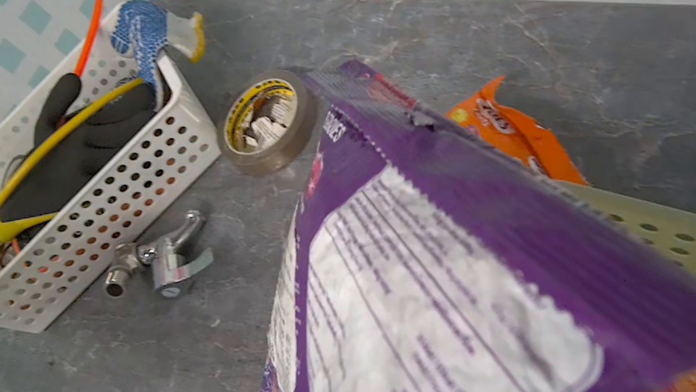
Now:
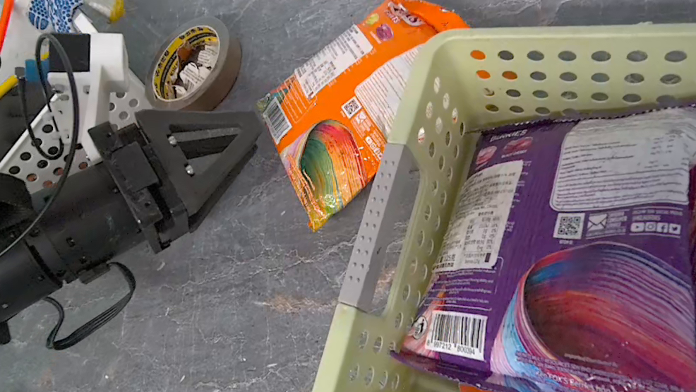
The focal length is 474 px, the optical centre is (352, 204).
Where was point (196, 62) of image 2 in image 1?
[270, 116]
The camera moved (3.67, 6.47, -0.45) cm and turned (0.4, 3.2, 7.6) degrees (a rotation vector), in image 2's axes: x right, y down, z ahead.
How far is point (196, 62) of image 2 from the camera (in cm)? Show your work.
Match in image 1: (270, 116)
Lens distortion: small, but non-square pixels can throw off triangulation
Depth ≈ 46.5 cm
